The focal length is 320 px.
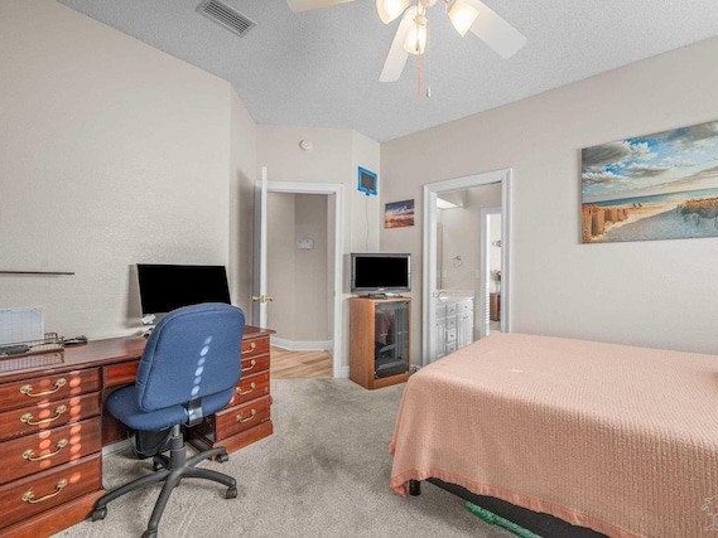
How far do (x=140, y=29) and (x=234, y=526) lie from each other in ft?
9.96

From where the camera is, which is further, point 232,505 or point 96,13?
point 96,13

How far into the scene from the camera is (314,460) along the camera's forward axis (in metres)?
2.05

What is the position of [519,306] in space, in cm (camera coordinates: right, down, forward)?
(150, 35, 293)

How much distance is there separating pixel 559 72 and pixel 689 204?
1379 mm

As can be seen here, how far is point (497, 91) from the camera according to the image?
112 inches

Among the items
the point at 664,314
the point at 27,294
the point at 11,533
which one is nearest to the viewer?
the point at 11,533

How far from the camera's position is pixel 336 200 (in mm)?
3637

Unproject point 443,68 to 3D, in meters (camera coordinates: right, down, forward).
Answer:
(0.68, -1.59, 2.53)

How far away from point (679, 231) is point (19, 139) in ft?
14.0

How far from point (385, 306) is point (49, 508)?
8.98 ft

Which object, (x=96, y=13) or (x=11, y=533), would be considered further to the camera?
(x=96, y=13)

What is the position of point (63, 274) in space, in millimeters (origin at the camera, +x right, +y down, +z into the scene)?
(-1785, 32, 1997)

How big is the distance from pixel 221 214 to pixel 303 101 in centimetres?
133

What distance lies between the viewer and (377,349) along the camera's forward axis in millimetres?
3461

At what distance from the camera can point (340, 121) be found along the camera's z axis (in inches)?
137

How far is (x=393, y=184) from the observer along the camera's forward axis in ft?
12.9

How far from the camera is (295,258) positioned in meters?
5.07

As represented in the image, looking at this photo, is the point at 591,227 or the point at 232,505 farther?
the point at 591,227

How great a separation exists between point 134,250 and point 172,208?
1.35ft

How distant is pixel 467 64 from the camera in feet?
8.11

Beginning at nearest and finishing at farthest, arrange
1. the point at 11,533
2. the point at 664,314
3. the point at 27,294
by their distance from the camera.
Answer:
the point at 11,533 → the point at 27,294 → the point at 664,314

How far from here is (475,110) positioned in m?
3.18
